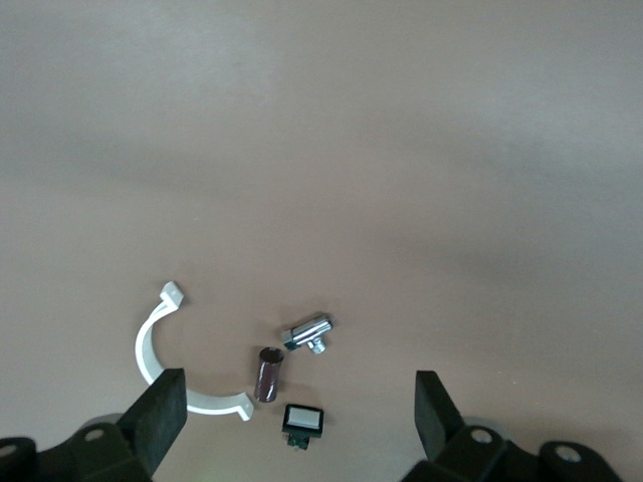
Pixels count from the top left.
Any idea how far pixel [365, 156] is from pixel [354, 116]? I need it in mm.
about 39 mm
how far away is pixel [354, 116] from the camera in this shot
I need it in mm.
about 370 mm
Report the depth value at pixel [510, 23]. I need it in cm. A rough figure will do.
about 34 cm
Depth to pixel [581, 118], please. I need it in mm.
about 363 mm
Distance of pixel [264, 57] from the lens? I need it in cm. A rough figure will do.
about 35 cm
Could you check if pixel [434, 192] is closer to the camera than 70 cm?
yep
